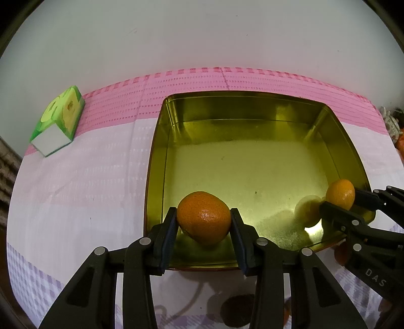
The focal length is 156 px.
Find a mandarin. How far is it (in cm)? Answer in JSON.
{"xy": [203, 217], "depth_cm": 9.8}
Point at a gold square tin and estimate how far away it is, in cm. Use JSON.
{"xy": [252, 101], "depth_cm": 16.7}
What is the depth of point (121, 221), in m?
0.143
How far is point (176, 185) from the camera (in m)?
0.162
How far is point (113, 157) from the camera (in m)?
0.184
